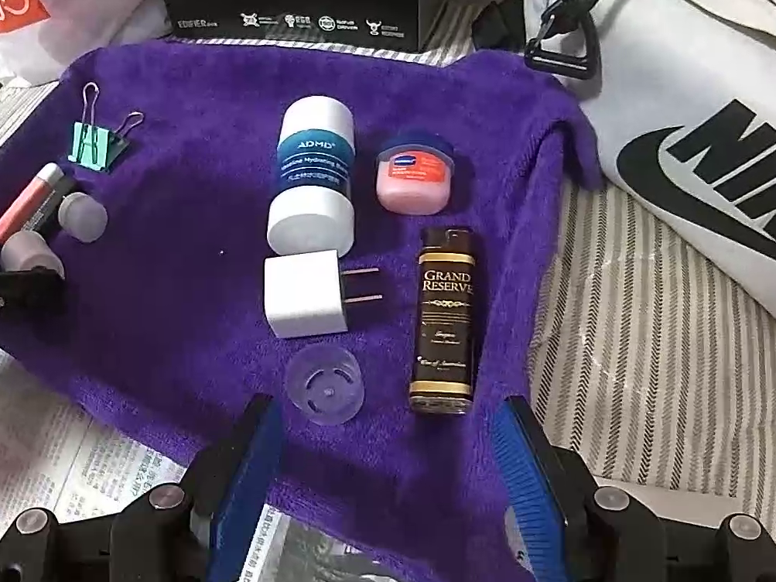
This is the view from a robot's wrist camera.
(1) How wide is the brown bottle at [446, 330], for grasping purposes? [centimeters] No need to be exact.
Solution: 2 centimeters
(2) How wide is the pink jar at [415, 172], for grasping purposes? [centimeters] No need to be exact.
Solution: 3 centimeters
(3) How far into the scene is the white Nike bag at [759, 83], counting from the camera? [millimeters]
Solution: It's about 126 millimeters away.
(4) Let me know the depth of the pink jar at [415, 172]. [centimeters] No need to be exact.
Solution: Estimated at 21 centimeters.
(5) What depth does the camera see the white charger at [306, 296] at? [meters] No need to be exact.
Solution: Its depth is about 0.17 meters.
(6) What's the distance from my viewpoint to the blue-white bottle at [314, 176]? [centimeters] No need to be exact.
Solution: Depth: 19 centimeters.
